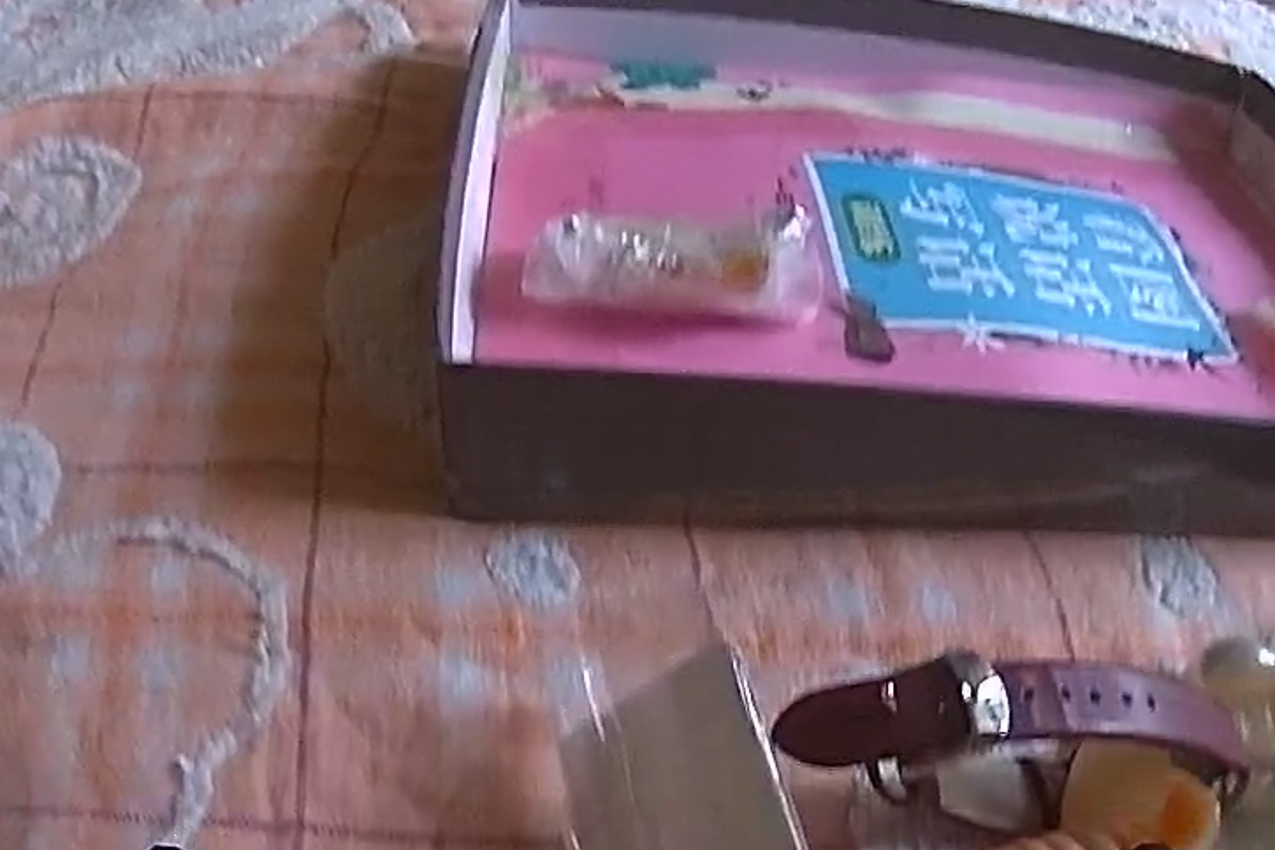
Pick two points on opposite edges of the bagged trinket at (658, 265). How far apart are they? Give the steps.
Physical span ~ 7.1 cm
Endpoints: (524, 265), (818, 265)
Span in the image = 818 - 524 = 294 px
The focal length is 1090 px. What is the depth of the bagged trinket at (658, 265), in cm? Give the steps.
Depth = focal length * physical span / span in the image = 1090 * 7.1 / 294 = 26.3 cm
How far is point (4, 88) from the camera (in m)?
0.332
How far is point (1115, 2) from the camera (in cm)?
49.0
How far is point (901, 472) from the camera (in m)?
0.214
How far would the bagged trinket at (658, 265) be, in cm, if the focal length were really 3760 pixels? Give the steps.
Depth = focal length * physical span / span in the image = 3760 * 7.1 / 294 = 90.8 cm
